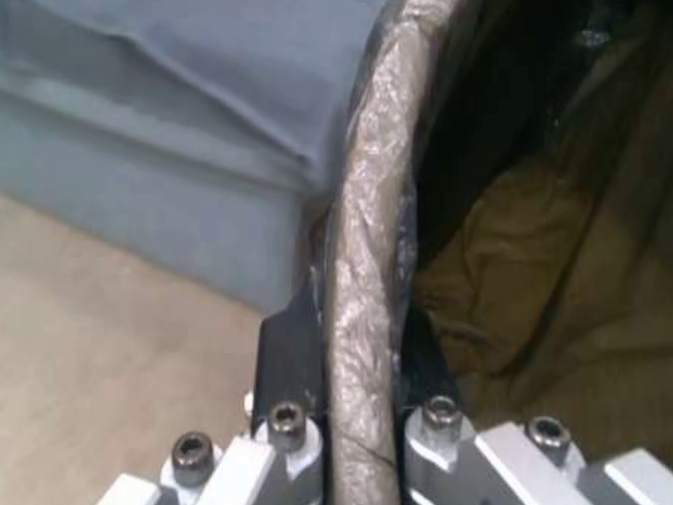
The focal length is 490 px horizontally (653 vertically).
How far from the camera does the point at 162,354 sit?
0.620 meters

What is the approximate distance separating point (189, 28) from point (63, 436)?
0.372 m

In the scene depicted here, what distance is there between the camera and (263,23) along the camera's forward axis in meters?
0.557

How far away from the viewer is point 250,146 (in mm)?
523

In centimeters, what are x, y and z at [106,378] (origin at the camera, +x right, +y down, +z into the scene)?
(-28.6, 11.8, 57.9)

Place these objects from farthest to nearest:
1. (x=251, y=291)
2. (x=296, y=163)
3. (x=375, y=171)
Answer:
1. (x=251, y=291)
2. (x=296, y=163)
3. (x=375, y=171)

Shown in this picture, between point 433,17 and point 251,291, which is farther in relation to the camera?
point 251,291

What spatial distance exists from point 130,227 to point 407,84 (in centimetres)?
64.6

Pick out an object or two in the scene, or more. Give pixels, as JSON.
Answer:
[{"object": "tan paper bag", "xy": [612, 321]}, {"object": "trash bin", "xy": [367, 222]}]

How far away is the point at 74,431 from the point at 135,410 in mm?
70

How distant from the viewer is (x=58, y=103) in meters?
0.597

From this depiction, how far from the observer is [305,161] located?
1.641 feet

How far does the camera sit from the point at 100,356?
1.966 feet

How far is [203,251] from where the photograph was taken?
0.651 meters

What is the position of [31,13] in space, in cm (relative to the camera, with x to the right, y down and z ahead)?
(-35.8, -21.1, 55.0)

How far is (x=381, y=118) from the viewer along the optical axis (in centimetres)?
11.7

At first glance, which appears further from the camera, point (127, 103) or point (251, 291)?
point (251, 291)
